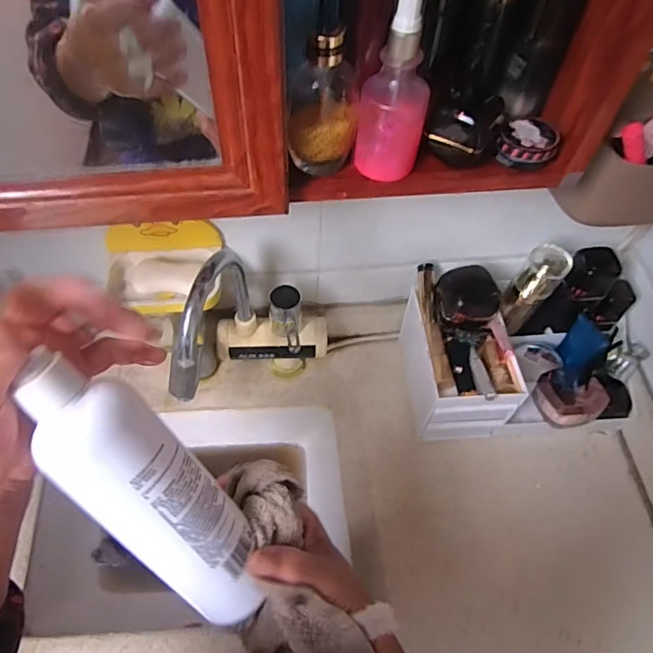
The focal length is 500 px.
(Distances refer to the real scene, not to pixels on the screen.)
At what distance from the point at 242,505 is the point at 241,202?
24.5cm

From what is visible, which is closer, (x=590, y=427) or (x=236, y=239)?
(x=236, y=239)

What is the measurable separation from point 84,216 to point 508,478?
58.6cm

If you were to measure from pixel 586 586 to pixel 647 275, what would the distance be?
0.397 metres

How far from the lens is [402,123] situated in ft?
1.369

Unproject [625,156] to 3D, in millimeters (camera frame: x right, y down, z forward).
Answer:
(271, -153, 501)

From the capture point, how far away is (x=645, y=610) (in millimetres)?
578

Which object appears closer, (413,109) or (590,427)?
(413,109)

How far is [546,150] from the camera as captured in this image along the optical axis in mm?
451

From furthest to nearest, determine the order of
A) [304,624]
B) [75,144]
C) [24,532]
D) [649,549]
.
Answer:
[75,144] → [649,549] → [24,532] → [304,624]

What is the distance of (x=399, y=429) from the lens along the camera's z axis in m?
0.690

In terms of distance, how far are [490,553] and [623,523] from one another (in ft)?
0.582

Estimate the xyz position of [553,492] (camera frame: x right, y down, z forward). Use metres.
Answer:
(0.293, 0.219, 0.659)

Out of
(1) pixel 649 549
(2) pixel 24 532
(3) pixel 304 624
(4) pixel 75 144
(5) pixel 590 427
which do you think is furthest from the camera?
(4) pixel 75 144

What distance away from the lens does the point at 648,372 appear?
2.242 ft

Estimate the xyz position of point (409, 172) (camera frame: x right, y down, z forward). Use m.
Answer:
(0.069, -0.130, 0.455)

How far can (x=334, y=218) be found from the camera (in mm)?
624

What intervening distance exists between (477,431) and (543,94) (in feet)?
1.326

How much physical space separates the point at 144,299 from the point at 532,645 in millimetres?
591

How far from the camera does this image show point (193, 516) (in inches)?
10.62

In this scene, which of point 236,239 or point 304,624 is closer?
point 304,624

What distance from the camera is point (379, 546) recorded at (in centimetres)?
59.8

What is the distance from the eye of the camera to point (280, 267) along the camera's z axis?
2.205ft
